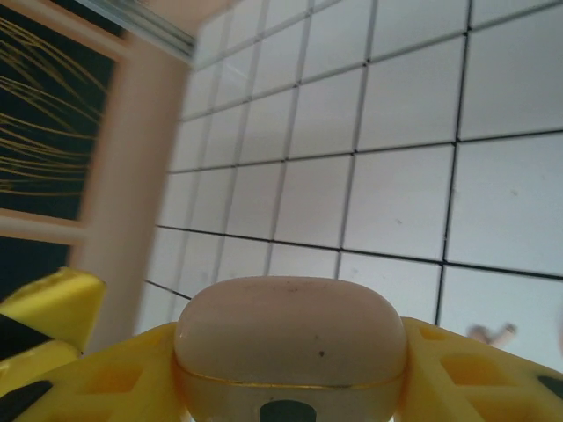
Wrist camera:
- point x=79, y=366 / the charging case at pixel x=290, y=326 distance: 0.04 m
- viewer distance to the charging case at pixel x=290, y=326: 0.07 m
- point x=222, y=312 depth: 0.07 m
